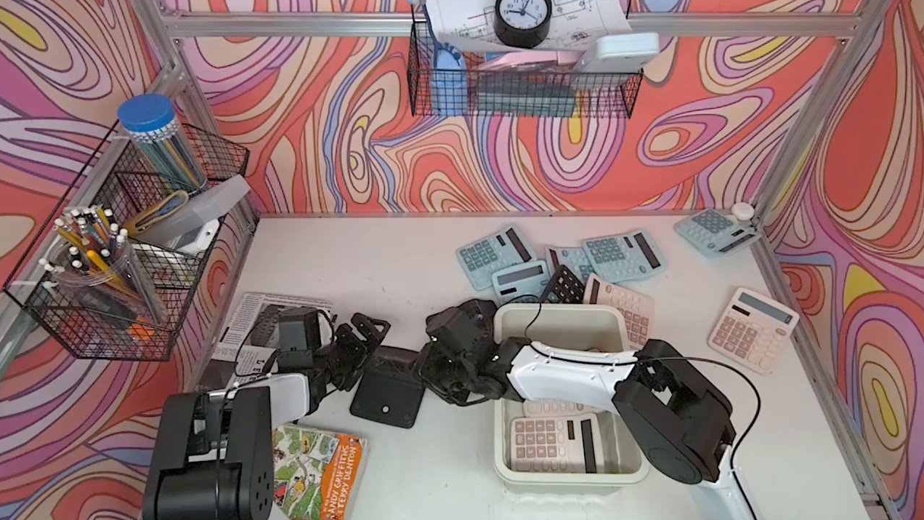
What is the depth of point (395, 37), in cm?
95.7
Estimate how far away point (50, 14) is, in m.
0.691
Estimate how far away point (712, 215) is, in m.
1.215
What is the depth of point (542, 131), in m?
1.112
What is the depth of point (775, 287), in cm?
113.1
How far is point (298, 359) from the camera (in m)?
0.756
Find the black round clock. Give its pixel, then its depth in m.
(524, 11), 0.800 m
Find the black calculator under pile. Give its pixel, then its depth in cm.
(567, 286), 102.4 cm
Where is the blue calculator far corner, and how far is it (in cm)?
(710, 231), 117.0 cm
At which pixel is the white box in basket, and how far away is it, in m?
(632, 49), 0.718 m
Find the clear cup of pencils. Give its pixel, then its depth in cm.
(91, 252), 57.0 cm
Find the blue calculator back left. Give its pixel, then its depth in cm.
(482, 258), 113.1 cm
